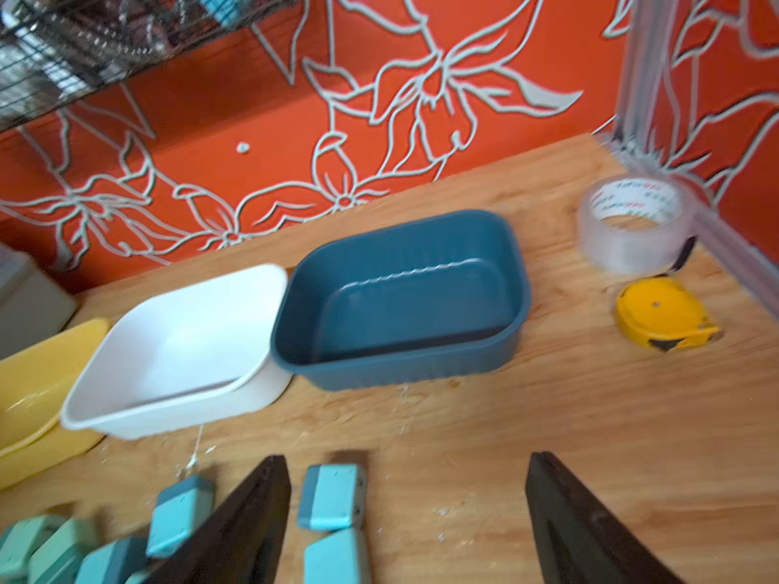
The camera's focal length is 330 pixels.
Operator: Robot, how far are your fingertips from the yellow tape measure (mm)?
Robot: 275 millimetres.
